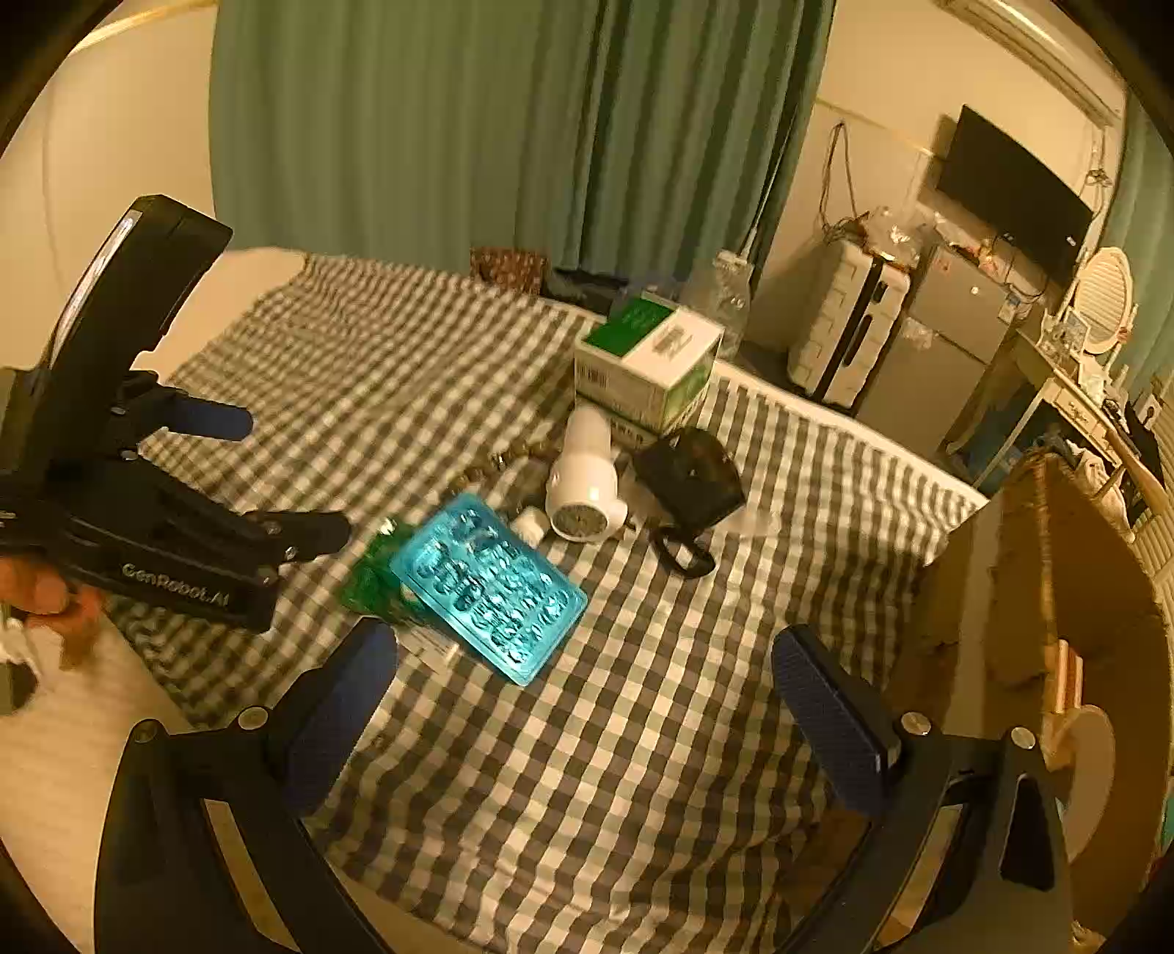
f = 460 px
width of the white hair dryer - 43 mm
the green wrapper z distance from camera - 229 mm
distance from camera to the checked cloth - 208 mm
the green-and-white box depth (from camera) - 290 mm
the black pouch distance from lens - 288 mm
